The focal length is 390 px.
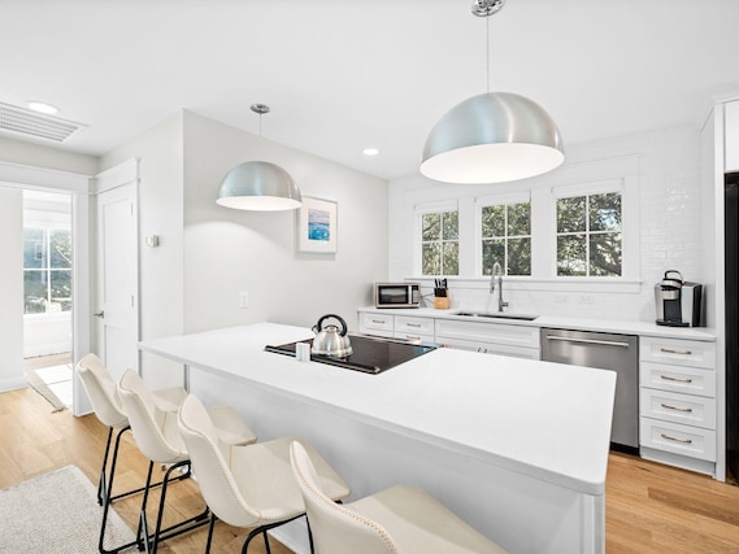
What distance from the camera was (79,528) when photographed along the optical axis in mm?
2007

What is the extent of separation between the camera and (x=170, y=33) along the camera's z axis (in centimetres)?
179

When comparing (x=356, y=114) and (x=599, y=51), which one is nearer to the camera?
(x=599, y=51)

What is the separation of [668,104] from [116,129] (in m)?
3.95

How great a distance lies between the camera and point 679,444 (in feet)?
8.64

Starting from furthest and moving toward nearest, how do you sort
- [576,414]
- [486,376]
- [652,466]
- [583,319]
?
[583,319], [652,466], [486,376], [576,414]

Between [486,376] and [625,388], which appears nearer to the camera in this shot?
[486,376]

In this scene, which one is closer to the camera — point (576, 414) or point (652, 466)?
point (576, 414)

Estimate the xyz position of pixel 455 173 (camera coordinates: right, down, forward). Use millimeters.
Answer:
(362, -439, 1647)

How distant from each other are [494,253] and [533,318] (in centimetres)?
86

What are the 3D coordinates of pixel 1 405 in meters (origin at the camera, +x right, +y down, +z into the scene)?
(-3.64, 1.27, 3.78)

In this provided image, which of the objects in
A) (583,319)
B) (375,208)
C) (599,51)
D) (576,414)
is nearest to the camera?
(576,414)

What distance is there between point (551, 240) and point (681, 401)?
5.34 ft

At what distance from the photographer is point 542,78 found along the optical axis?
7.42 ft

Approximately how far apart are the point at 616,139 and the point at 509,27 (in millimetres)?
2107

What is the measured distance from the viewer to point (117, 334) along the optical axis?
10.9 ft

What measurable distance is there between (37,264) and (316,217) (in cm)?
526

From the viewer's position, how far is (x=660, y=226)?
316cm

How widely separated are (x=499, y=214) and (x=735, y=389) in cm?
228

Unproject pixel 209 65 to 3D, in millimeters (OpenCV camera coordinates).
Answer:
(-862, -1139, 2075)

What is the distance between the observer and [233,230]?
2937 mm

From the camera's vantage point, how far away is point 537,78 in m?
2.26

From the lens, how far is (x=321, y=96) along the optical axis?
2.46 meters
